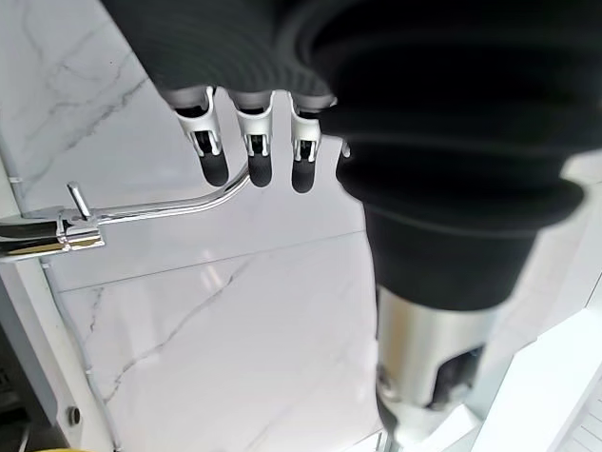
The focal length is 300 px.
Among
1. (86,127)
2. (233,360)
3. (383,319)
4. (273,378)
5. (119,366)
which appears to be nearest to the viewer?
(383,319)

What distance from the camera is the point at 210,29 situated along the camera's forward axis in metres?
0.068

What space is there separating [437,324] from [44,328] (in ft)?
1.655

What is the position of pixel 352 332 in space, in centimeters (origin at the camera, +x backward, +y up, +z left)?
(-79.8, -29.7, -14.0)

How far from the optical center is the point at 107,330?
1.609 ft

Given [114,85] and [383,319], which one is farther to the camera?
[114,85]

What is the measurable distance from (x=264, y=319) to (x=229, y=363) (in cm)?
12.2

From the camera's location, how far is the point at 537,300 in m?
1.241

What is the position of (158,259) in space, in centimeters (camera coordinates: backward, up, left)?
(-49.3, -5.7, 23.9)

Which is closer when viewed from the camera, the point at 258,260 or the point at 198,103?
the point at 198,103

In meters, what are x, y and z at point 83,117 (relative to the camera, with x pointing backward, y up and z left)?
(-0.394, 0.140, 0.283)

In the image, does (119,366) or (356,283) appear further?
(356,283)

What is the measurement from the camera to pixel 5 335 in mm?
279

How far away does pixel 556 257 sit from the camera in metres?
1.175

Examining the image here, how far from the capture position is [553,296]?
50.95 inches

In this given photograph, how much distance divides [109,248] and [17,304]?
14.7 centimetres

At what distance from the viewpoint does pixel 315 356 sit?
756 mm

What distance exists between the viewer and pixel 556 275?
123.4cm

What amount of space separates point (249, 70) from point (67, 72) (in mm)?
430

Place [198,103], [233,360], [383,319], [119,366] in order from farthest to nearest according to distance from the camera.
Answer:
[233,360]
[119,366]
[198,103]
[383,319]

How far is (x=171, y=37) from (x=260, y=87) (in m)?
0.023

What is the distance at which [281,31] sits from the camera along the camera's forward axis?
63 millimetres

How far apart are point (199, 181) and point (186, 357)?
0.353 meters
